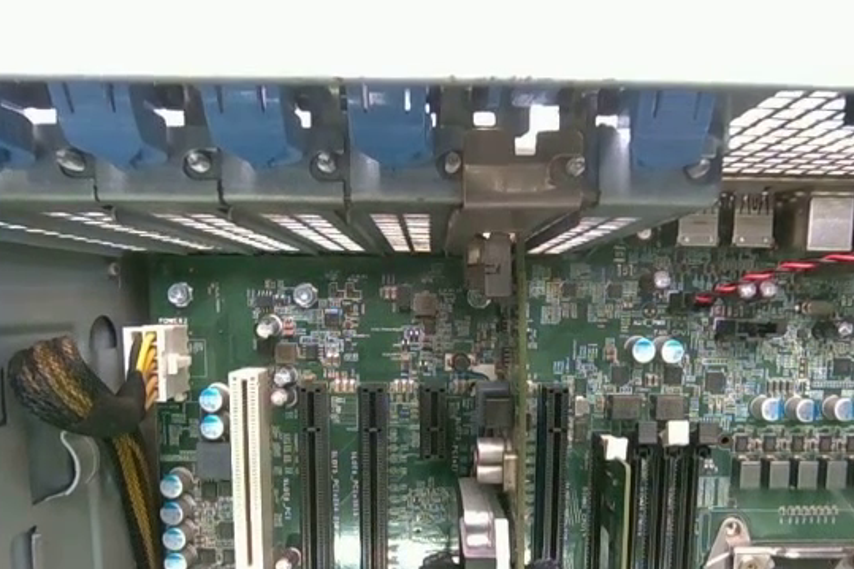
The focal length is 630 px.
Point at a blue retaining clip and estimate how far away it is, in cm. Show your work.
Position in the image: (387, 130)
Edges: (350, 126), (433, 126)
Size in pixels = 433 - 350 = 83 px
Real size ≈ 1.2 cm
Distance from the camera = focal length * real size / size in pixels = 630 * 1.2 / 83 = 9.1 cm
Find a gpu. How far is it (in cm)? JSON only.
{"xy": [487, 561], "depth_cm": 13.4}
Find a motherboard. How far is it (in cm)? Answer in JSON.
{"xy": [712, 384], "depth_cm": 21.7}
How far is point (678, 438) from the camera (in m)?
0.200
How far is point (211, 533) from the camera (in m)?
0.217
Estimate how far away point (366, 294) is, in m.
0.211
